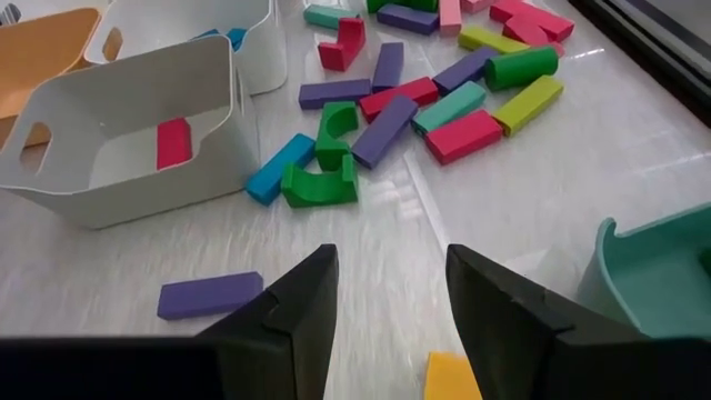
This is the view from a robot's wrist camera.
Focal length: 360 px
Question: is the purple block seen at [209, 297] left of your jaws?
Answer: Yes

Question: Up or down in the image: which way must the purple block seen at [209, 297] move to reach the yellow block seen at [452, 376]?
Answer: Down

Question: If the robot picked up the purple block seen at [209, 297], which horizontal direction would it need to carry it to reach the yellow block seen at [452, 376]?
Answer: Right

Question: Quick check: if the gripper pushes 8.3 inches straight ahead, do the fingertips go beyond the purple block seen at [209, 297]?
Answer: Yes

